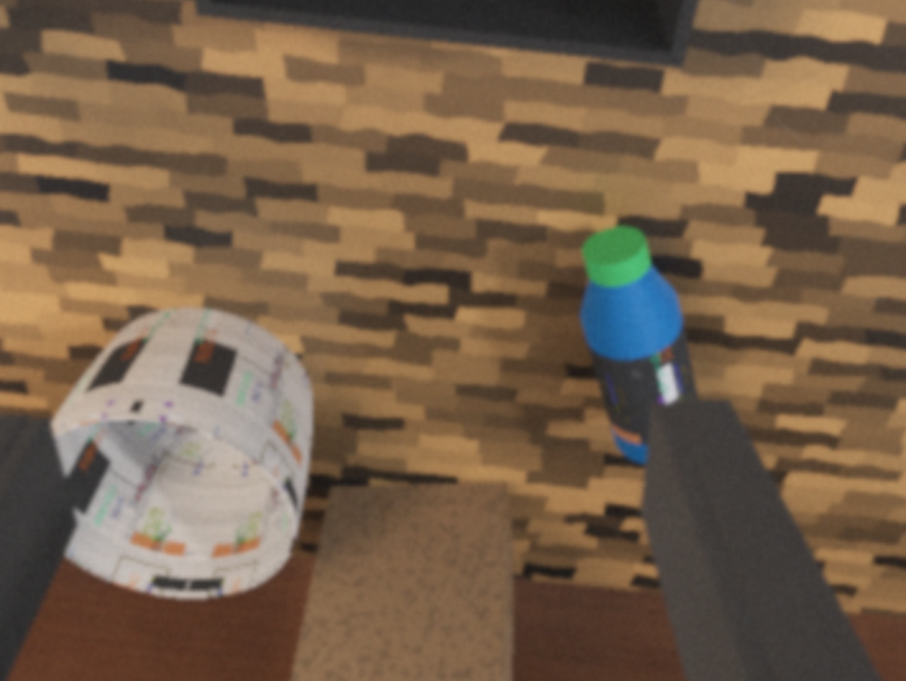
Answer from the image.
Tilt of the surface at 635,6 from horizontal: 90 deg
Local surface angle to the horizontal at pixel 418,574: 90 deg
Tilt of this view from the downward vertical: 41 deg
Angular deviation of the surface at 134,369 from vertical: 4 deg
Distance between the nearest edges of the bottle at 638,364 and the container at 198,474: 15.7 cm
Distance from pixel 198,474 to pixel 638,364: 28.4 cm
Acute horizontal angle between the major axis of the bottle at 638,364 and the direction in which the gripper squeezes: 74 deg
